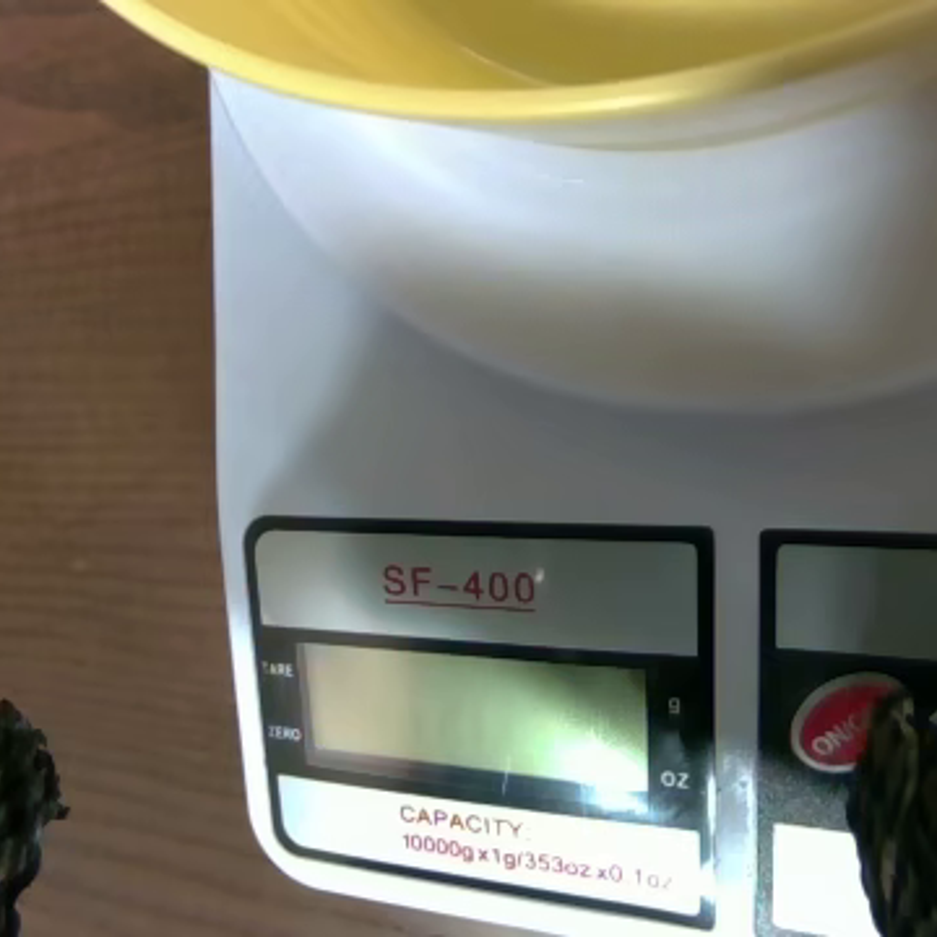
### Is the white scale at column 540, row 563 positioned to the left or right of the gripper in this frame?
It's right for the white scale.

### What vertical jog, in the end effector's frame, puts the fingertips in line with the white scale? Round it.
I'd say 1 centimeter up.

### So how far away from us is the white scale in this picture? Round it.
Maybe 11 centimeters.

